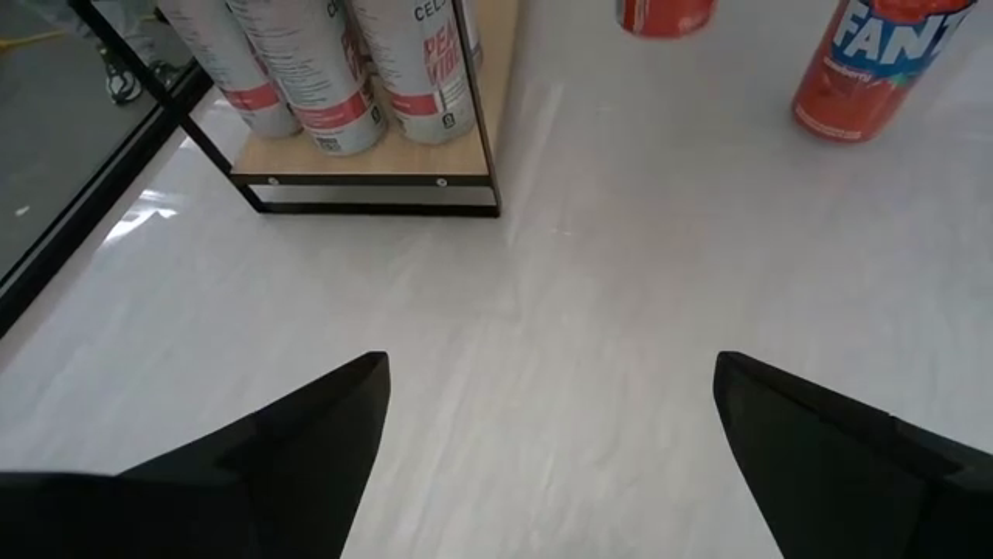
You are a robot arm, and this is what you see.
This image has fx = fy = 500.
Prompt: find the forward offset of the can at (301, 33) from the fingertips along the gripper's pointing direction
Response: Approx. 20.6 cm.

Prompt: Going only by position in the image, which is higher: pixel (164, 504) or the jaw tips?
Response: The jaw tips are higher in the image.

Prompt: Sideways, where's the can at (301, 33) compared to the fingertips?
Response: 11.9 cm to the left, approximately.

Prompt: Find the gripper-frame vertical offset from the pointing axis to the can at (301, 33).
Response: You'd move 9.1 cm up.

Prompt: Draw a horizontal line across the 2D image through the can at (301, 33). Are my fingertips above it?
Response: No.

